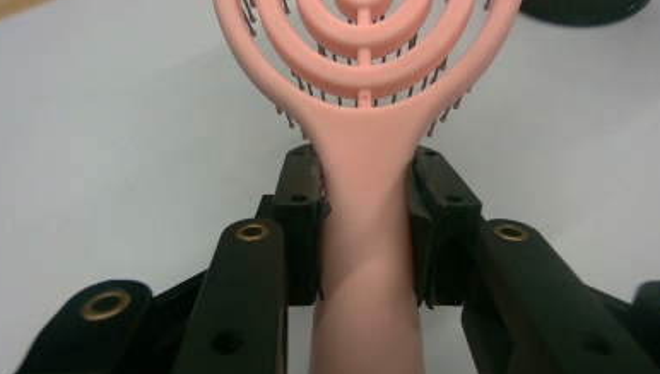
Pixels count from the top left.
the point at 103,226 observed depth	0.165 metres
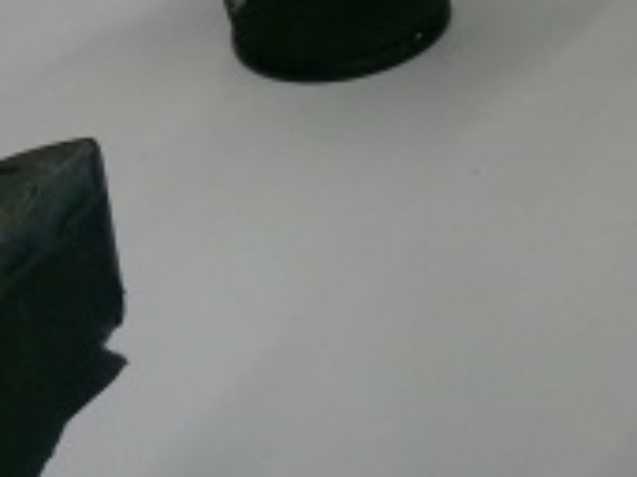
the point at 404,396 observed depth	0.175 metres
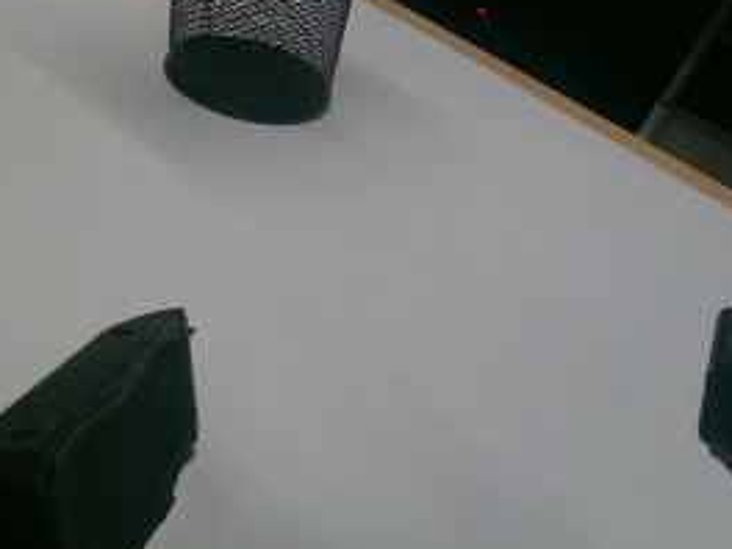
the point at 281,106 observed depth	0.291 metres
